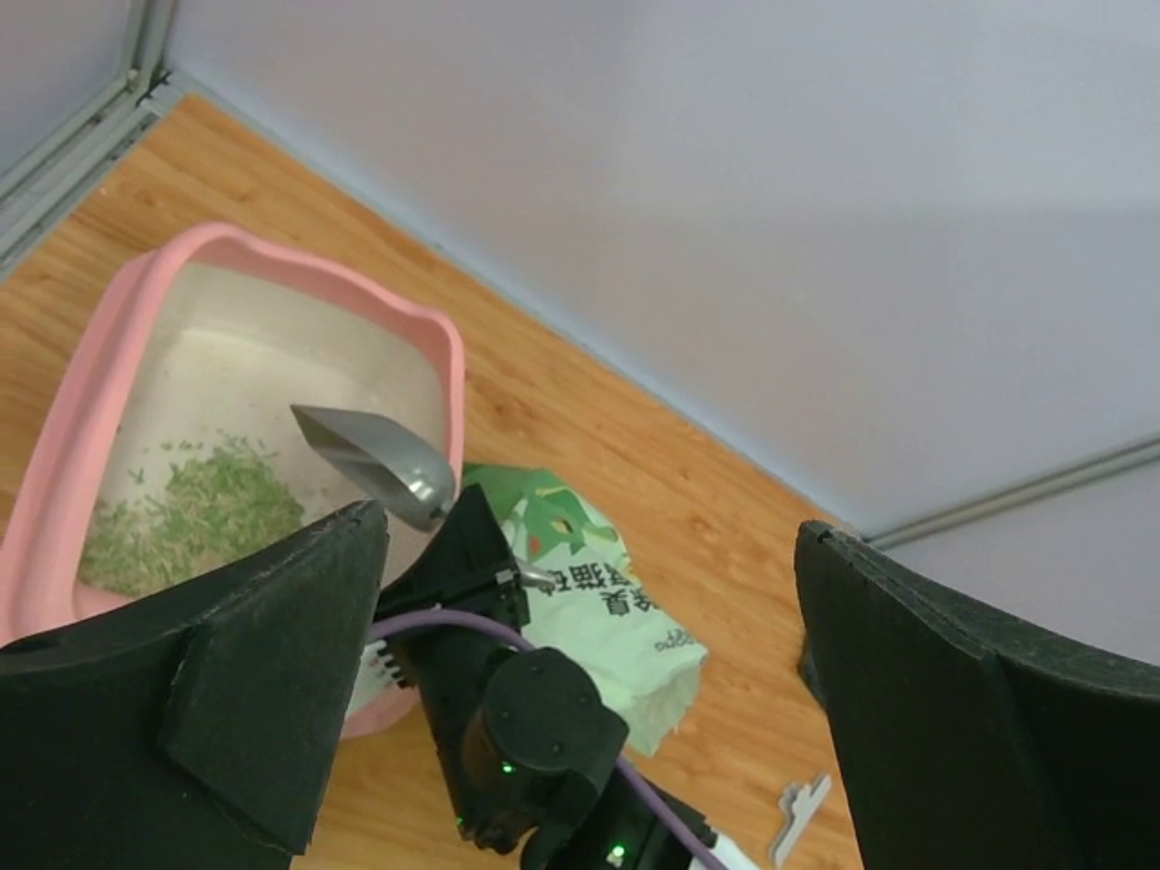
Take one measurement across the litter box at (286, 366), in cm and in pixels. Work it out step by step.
Physical size ≈ 29.6 cm
Opposite edges: (29, 465), (433, 310)
Size in the image = √((433 − 29)² + (465 − 310)²) = 433 px
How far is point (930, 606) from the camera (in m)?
0.10
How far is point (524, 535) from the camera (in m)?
0.61
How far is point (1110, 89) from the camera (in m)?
0.60
